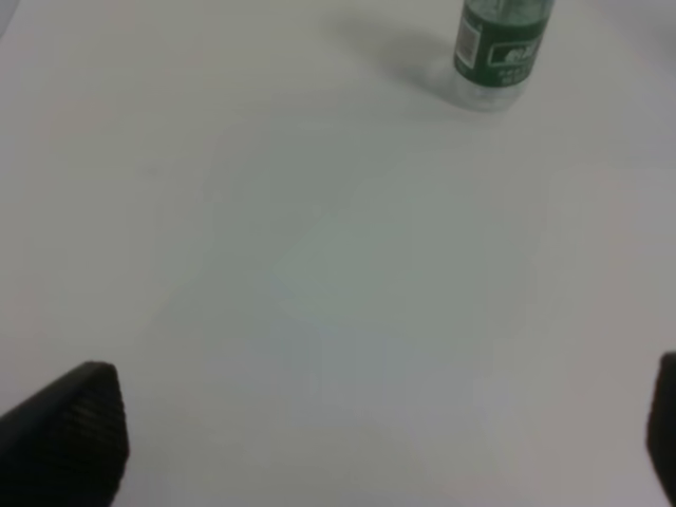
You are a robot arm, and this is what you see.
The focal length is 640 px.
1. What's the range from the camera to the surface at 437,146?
Approximately 0.426 metres.
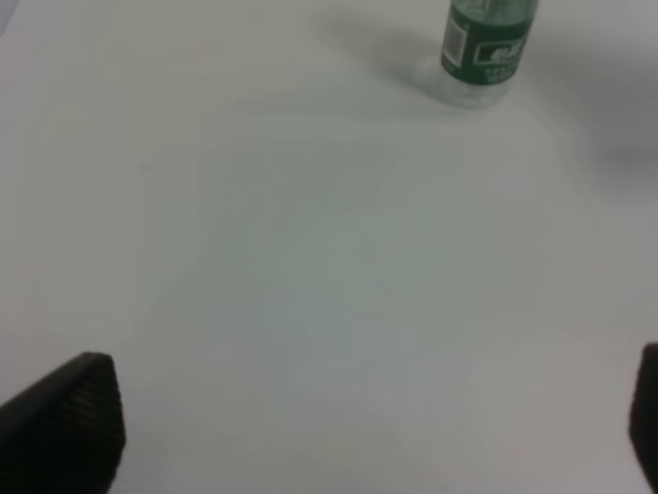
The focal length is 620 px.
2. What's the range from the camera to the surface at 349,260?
Approximately 0.362 metres.
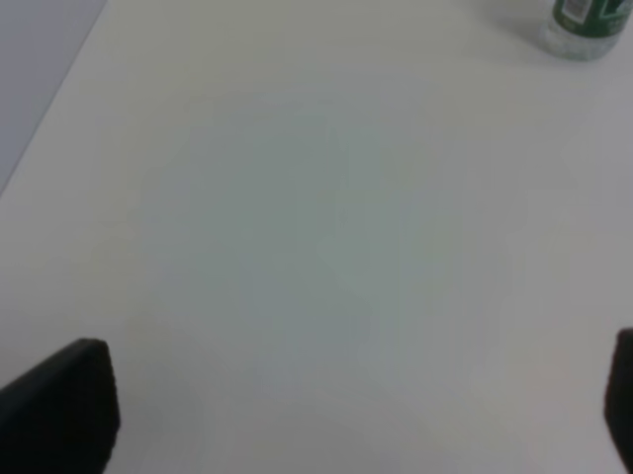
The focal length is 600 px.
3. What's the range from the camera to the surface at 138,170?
Approximately 0.412 metres.
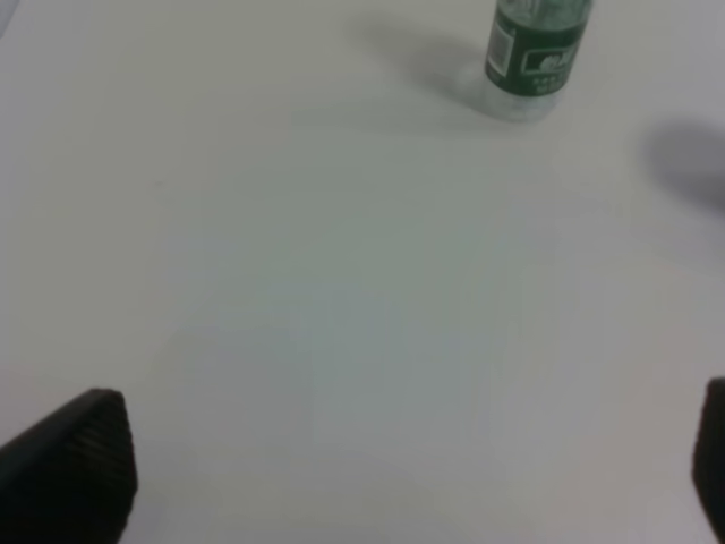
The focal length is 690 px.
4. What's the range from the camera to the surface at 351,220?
Approximately 0.394 metres.
